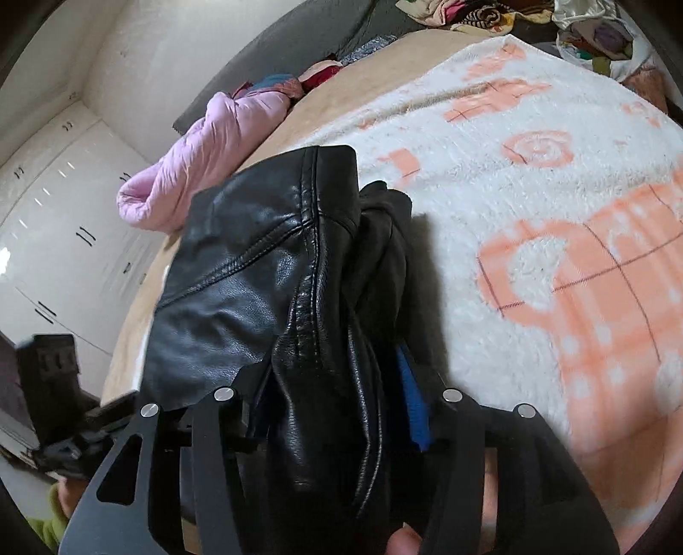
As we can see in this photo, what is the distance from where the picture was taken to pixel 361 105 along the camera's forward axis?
47.7cm

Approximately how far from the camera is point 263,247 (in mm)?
124

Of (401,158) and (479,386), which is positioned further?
(401,158)

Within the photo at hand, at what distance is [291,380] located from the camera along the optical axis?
88 mm

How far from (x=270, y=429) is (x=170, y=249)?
3.811 feet

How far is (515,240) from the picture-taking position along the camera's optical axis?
0.425 ft

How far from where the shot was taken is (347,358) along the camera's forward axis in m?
0.095

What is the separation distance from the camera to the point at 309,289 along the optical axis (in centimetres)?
10.2

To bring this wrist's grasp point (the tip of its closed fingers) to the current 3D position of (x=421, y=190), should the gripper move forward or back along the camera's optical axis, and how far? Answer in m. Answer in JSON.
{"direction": "forward", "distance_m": 0.076}

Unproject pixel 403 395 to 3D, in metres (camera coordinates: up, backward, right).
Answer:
(-0.040, -0.083, 0.022)

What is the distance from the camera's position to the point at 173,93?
155.1 cm

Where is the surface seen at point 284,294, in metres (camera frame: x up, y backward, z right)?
(-0.006, -0.114, -0.024)

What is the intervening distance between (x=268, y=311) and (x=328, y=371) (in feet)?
0.141

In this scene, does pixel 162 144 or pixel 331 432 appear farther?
pixel 162 144

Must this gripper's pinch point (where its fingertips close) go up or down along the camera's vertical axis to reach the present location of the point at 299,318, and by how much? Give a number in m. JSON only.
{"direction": "up", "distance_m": 0.022}

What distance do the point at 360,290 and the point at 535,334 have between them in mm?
88

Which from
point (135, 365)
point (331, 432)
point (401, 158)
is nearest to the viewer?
point (331, 432)

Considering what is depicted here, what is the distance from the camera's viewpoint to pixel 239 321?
12.3cm

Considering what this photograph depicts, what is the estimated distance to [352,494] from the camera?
6.5cm

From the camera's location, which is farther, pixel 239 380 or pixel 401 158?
pixel 401 158

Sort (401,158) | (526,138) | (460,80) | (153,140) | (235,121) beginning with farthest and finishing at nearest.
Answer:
(153,140)
(235,121)
(460,80)
(401,158)
(526,138)

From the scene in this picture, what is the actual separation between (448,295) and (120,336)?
152.8 cm

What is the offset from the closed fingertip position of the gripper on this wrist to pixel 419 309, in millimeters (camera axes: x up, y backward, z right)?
(19, -19, 46)

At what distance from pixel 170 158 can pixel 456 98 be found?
1078 millimetres

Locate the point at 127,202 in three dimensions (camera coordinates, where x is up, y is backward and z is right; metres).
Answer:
(0.372, -0.904, -1.012)

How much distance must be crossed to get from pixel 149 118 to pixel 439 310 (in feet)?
9.792

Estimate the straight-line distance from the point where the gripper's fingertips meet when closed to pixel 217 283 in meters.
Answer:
0.077
